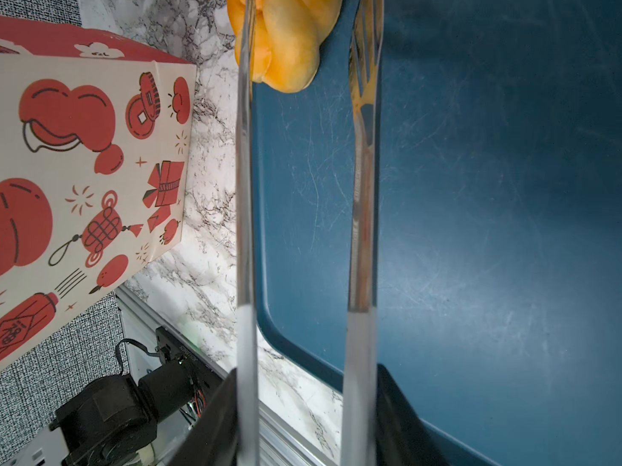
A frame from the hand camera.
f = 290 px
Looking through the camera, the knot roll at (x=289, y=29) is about 166 mm away.
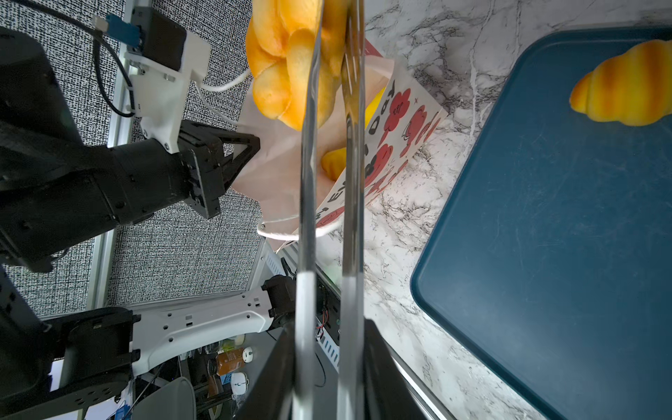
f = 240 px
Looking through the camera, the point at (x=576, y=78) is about 272 mm away.
